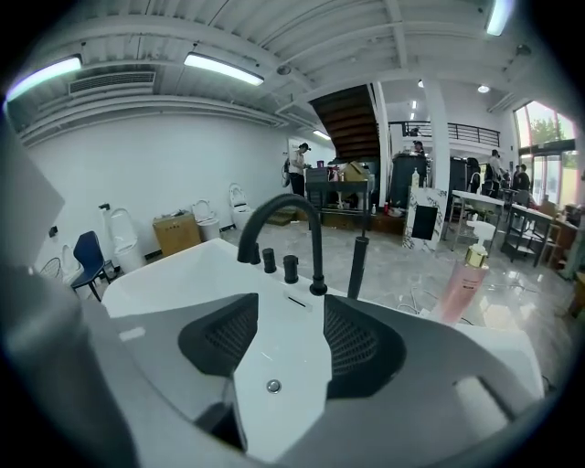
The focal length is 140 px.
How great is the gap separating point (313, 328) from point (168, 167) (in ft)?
9.961

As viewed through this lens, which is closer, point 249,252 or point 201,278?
point 249,252

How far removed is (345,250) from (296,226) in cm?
131.4

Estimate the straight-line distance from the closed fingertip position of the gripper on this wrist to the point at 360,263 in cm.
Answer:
24.2

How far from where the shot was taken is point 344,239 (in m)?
2.053

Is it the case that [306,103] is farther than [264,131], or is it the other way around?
[264,131]

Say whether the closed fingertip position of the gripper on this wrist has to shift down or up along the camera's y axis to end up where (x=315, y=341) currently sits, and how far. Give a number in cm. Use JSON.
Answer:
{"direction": "down", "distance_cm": 32.4}

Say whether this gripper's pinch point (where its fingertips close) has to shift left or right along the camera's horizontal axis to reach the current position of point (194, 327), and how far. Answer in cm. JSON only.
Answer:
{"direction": "left", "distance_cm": 3.1}

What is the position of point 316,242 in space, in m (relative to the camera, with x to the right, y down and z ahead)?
(0.064, 0.032, 0.338)

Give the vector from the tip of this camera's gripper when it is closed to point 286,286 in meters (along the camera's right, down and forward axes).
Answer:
(-0.008, 0.138, 0.337)

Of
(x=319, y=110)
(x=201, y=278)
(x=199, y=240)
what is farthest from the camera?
(x=319, y=110)

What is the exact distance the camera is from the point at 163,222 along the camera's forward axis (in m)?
1.438

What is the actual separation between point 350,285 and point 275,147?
427.6 cm

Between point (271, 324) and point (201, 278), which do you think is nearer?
point (271, 324)

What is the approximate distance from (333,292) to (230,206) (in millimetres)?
3037

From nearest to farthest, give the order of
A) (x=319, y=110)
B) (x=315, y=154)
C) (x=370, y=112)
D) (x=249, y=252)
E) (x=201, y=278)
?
(x=249, y=252)
(x=201, y=278)
(x=370, y=112)
(x=319, y=110)
(x=315, y=154)

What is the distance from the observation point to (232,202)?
2.848 metres

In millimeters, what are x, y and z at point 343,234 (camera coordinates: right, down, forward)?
(881, 76, 2237)

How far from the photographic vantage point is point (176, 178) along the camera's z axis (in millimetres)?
2007

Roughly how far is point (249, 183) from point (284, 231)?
5.376 ft

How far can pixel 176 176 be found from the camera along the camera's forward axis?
2000 millimetres

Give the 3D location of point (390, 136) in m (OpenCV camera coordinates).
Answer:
(2.304, -2.157, 2.409)

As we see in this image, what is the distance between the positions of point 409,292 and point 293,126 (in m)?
5.163

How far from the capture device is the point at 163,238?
141.9 centimetres

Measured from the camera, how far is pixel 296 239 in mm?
2194

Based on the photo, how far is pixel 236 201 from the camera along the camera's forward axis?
2903mm

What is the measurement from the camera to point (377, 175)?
2.656 meters
